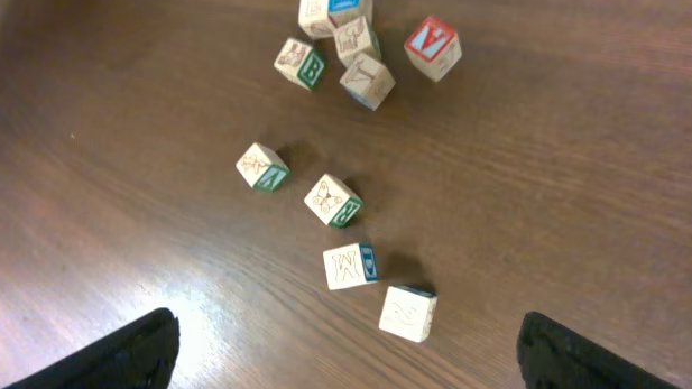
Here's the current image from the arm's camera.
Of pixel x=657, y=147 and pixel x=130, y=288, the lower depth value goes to pixel x=657, y=147.
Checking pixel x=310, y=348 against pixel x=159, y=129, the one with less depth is pixel x=310, y=348.
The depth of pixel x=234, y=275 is 13.9 inches.
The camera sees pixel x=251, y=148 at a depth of 13.1 inches.
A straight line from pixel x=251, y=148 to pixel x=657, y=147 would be 12.1 inches long.
